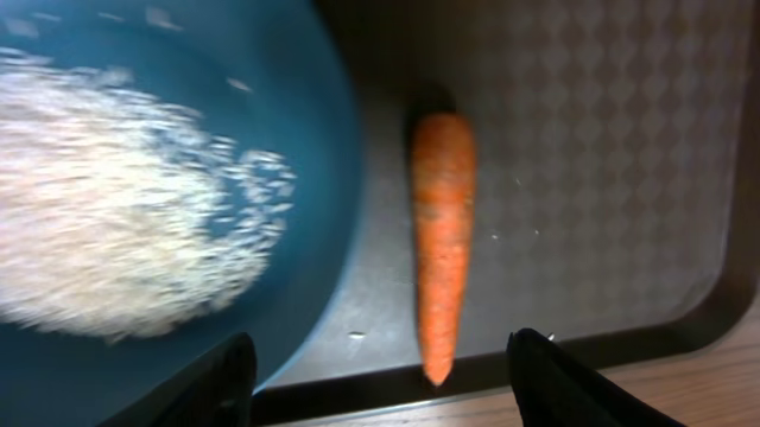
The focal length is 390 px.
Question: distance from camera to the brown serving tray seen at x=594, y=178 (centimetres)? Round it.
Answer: Close to 20 cm.

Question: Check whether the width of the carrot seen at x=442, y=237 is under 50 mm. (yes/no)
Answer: Yes

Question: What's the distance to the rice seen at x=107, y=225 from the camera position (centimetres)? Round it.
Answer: That's 17 cm.

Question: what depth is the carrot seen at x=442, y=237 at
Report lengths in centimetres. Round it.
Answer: About 17 cm from the camera.

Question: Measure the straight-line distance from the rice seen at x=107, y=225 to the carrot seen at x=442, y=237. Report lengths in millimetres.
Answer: 147 mm

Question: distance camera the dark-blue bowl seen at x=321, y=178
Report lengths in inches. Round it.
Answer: I'd say 6 in.

